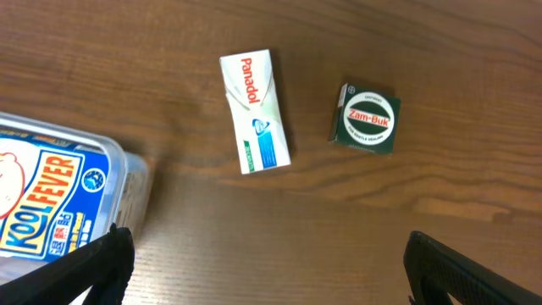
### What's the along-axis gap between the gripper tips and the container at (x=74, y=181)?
0.125 m

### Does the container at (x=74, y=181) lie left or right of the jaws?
left

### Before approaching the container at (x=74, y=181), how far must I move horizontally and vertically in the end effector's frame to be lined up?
left 0.165 m, down 0.048 m

